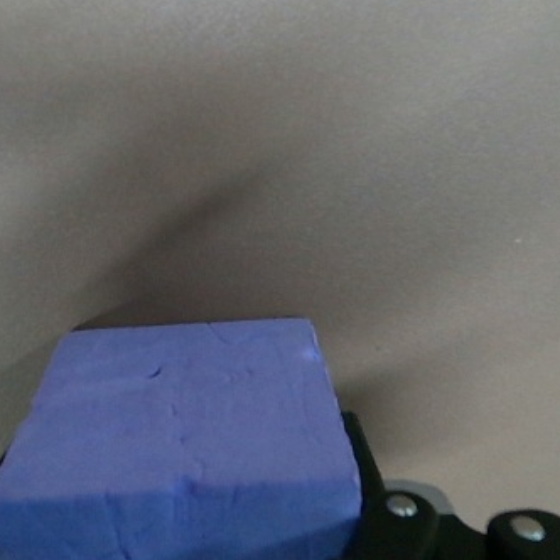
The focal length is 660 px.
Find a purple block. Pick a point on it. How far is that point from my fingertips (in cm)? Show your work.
Where the fingertips would meet: at (194, 436), depth ~ 16.4 cm
Purple block: at (177, 464), depth ~ 10.6 cm
Forward = object depth - fingertip depth = 10.6 - 16.4 = -5.8 cm
Right of the fingertips ~ 0.1 cm
Down from the fingertips ~ -1.7 cm
Distance = sqrt(forward**2 + right**2 + down**2) = sqrt((-5.8)**2 + 0.1**2 + (-1.7)**2) = 6.0 cm
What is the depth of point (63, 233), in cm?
14.8
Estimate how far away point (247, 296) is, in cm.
15.6
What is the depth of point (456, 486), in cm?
17.6
